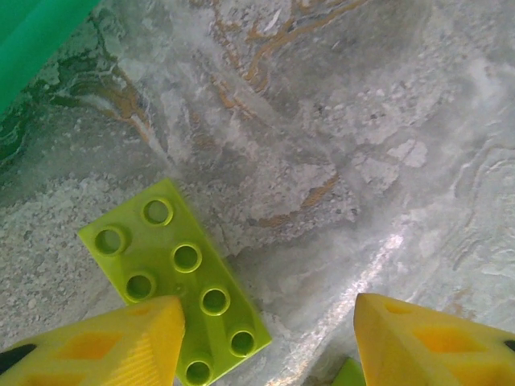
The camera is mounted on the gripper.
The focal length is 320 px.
**Compared with the jaws, is the yellow-green brick at (178, 281) on the left or the right? Tell me briefly.**
Left, I think.

**Distance the end effector must still advance to draw even with the yellow-green brick at (178, 281)? I need it in cm. Tell me briefly.**
Approximately 0.6 cm.

**Up or down from the gripper's aim in the wrist cam: how far to the yellow-green brick at (178, 281)? I need it in cm. Tell me briefly.**
Looks like 0.6 cm up.

